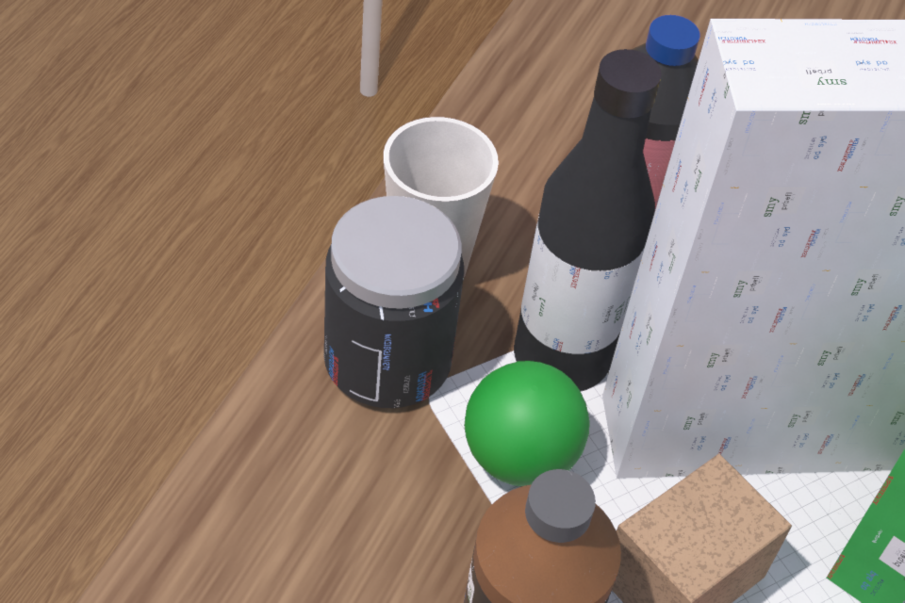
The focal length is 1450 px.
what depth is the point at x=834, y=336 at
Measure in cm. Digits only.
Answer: 73.1
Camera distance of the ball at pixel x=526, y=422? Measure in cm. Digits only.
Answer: 76.8
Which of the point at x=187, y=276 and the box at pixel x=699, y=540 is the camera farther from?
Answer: point at x=187, y=276
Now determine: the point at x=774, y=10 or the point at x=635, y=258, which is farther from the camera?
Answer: point at x=774, y=10
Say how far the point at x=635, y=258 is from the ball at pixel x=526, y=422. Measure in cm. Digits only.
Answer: 10.5
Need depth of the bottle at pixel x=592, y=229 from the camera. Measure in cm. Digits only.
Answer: 74.7
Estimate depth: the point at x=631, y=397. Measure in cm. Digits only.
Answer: 78.7
